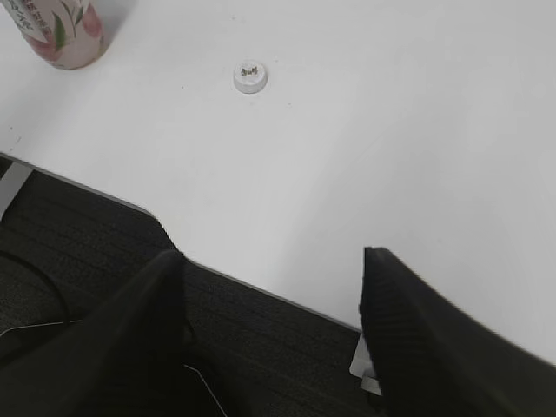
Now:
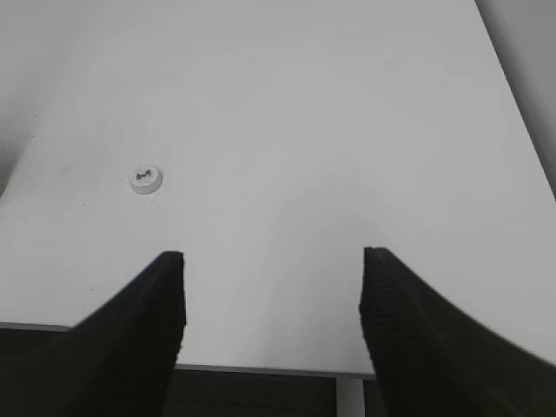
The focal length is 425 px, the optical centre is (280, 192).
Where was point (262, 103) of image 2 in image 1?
[400, 20]
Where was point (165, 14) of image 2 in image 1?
out of view
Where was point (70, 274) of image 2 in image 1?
[156, 158]
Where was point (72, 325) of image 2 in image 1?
[148, 208]
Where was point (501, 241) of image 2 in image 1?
out of view
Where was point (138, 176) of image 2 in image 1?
[243, 72]
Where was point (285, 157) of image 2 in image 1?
[406, 94]
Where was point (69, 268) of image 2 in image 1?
[155, 150]
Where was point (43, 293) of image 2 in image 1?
[127, 168]
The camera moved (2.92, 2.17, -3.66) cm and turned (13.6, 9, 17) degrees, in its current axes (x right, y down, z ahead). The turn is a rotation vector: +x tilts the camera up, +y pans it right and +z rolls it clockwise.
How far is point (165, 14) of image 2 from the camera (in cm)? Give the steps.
Match in image 1: out of view, so can't triangulate
Depth ≈ 58.8 cm
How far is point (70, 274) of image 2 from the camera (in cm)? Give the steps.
Match in image 1: (156, 158)
Lens distortion: small
With the camera's turn undone = (156, 158) rotated by (-13.6, -9, -17) degrees = (87, 311)
Parallax in y = 311 - 274 = 37 px
Pixels from centre = 311 - 192 = 119 px
Depth = (focal length * move down - pixels from centre * move ahead) / parallax = (425 * 2.17 - 119 * (-3.66)) / 37 = (922.25 - (-435.54)) / 37 = 1357.79 / 37 = 36.7 cm
